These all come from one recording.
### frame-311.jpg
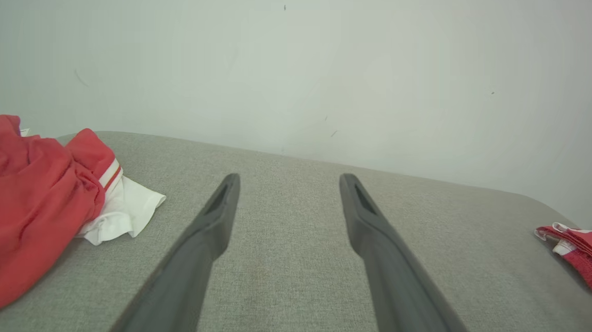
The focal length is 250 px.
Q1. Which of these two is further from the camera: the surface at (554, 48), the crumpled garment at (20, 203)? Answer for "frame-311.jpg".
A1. The surface at (554, 48)

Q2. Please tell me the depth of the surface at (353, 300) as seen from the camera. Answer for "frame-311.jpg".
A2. ~0.230 m

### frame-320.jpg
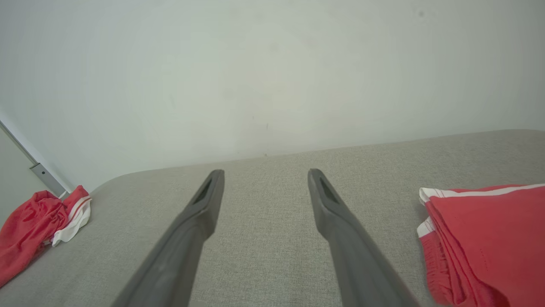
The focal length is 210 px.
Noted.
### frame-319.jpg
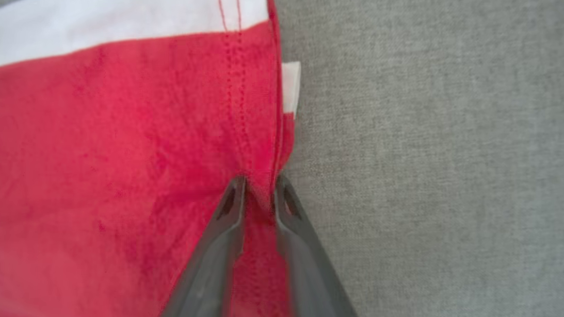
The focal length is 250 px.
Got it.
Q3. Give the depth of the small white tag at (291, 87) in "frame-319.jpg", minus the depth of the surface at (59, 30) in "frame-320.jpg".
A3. -0.473 m

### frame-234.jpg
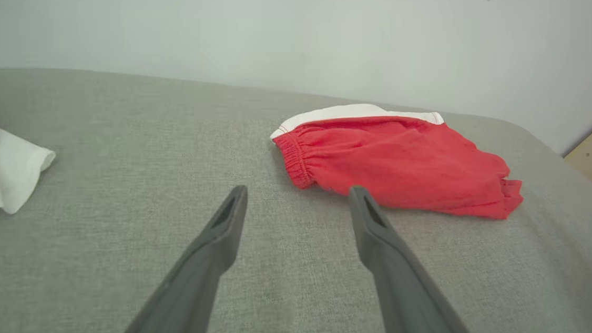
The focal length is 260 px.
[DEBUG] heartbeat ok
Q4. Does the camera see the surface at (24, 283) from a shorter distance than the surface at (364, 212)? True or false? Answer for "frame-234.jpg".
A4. False

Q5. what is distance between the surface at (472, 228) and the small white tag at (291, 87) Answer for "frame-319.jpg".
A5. ~0.087 m

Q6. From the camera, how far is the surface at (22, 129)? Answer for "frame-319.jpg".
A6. ~0.097 m

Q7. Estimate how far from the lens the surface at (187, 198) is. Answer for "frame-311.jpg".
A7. ~0.288 m

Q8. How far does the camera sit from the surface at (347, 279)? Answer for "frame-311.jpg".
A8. ~0.245 m

